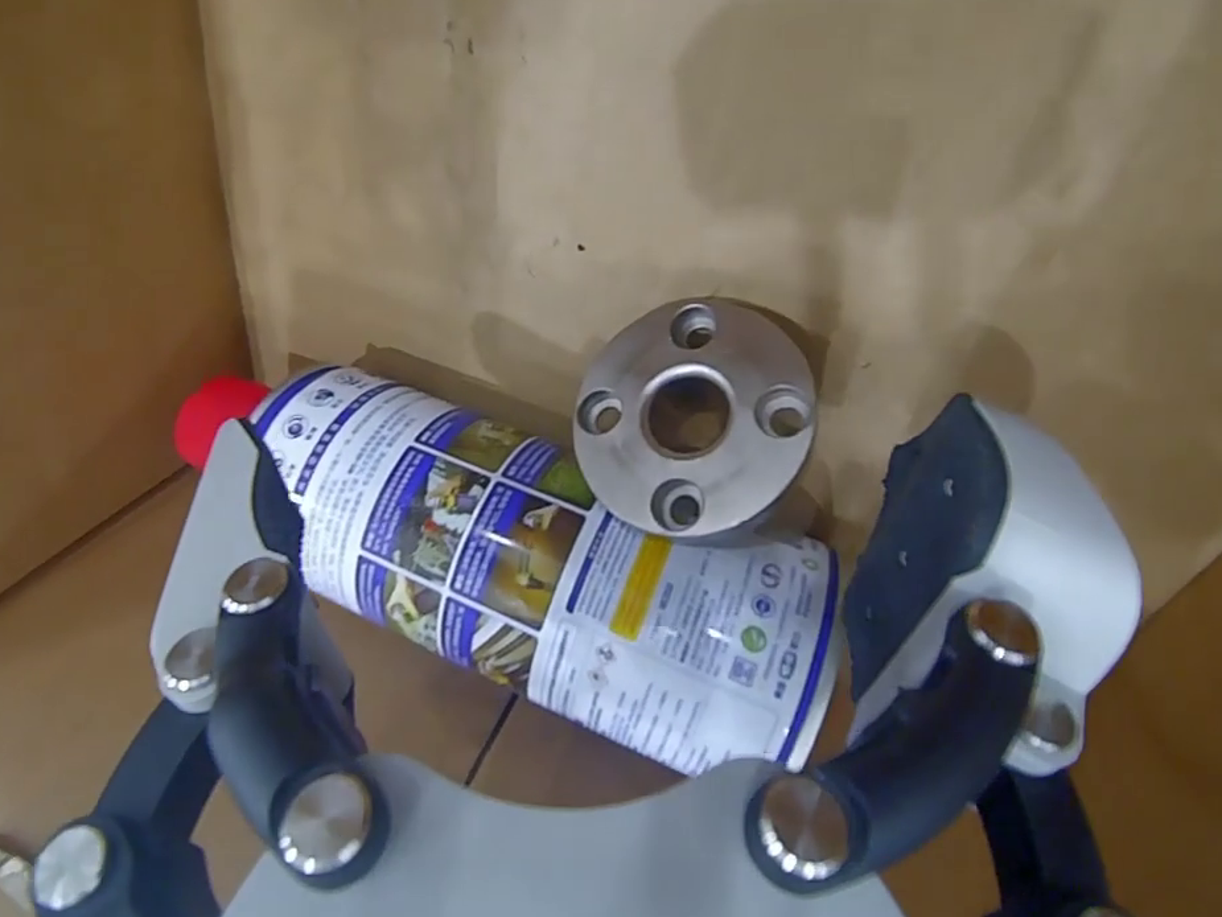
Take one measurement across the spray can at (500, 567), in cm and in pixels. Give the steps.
True size ≈ 5.8 cm
Edges: (463, 666), (549, 441)
Apparent size = √((549 - 463)² + (666 - 441)²) = 241 px
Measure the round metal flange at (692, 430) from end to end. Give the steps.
True size ≈ 5.5 cm
Edges: (666, 535), (725, 300)
Apparent size = √((725 - 666)² + (535 - 300)²) = 242 px
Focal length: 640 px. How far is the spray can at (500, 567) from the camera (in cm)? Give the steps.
Distance = focal length · true size / apparent size = 640 · 5.8 / 241 = 15.4 cm
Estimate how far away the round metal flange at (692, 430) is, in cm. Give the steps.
Distance = focal length · true size / apparent size = 640 · 5.5 / 242 = 14.5 cm
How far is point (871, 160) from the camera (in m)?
0.125
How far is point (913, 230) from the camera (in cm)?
12.8
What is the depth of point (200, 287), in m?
0.203
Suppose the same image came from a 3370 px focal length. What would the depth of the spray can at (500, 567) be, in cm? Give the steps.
Distance = focal length · true size / apparent size = 3370 · 5.8 / 241 = 81.1 cm
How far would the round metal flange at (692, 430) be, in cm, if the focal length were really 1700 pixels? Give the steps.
Distance = focal length · true size / apparent size = 1700 · 5.5 / 242 = 38.6 cm
